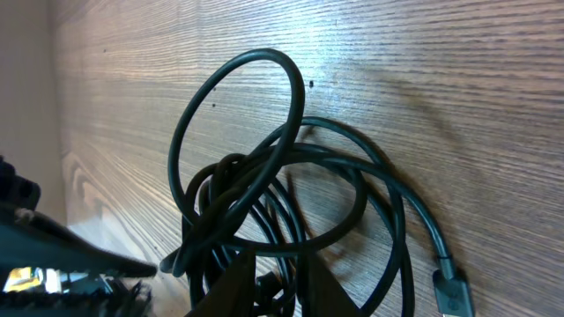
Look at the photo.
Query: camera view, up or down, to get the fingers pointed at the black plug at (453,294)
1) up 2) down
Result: 2)
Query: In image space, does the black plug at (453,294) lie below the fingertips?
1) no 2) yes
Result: 2)
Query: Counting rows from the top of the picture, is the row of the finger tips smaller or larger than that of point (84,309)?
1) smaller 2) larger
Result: 1)
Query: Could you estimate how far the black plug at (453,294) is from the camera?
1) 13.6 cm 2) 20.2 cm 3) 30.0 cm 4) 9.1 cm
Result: 1)
